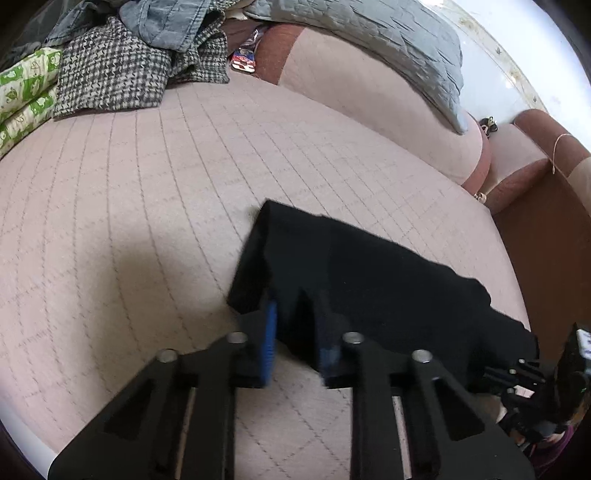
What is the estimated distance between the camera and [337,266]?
180 millimetres

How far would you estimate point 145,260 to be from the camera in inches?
5.38

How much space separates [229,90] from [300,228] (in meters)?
0.346

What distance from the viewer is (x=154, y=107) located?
24.2cm

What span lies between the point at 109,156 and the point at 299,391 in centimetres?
28.2

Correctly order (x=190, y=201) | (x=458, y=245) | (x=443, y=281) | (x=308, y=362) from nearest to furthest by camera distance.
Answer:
(x=308, y=362) < (x=190, y=201) < (x=443, y=281) < (x=458, y=245)

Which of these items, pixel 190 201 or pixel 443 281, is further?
pixel 443 281

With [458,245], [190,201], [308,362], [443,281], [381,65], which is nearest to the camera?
[308,362]

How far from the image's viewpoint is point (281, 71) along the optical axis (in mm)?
450

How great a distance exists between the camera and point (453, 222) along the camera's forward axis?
0.368 m

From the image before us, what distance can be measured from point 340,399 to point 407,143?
0.612 metres

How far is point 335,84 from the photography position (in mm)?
456

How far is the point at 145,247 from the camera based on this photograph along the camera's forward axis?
14.2 cm

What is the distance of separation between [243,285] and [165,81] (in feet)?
1.102

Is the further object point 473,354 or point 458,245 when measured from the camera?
point 458,245

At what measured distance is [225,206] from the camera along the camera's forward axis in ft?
0.631

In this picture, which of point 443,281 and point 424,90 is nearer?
point 443,281

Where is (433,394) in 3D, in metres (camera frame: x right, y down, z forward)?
(0.041, 0.044, 0.046)

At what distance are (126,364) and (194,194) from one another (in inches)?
5.90

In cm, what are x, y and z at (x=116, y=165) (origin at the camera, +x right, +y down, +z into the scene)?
(-17.9, -7.8, 17.0)

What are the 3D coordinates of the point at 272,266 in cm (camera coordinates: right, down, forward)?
(-1.3, 1.6, 15.0)

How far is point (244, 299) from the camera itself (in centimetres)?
14.4

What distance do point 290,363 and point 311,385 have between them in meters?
0.022
